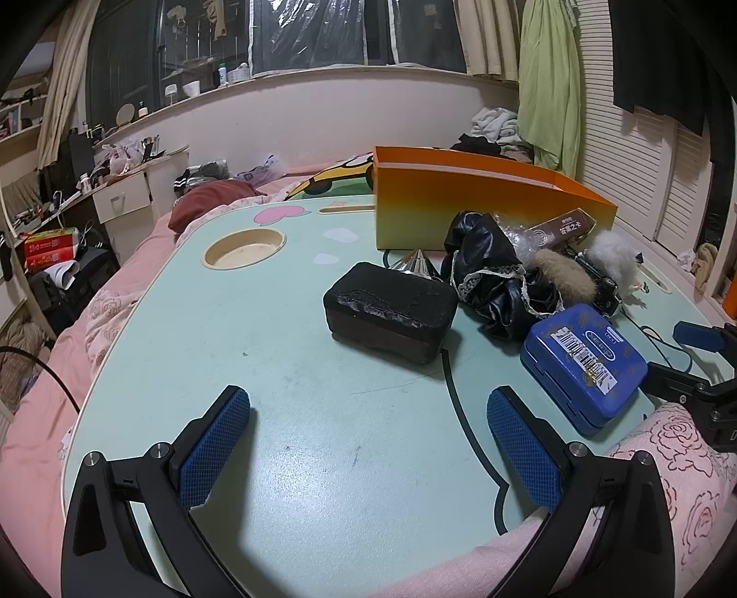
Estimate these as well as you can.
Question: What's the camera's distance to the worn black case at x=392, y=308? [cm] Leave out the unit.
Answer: 12.6

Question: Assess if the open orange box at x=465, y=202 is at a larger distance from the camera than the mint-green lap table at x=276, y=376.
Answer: Yes

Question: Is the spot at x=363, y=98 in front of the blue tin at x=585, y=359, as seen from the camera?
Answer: No

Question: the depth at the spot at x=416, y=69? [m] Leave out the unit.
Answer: 1.019

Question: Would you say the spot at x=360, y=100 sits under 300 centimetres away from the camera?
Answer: Yes

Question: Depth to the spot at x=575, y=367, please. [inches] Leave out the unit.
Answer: 3.8

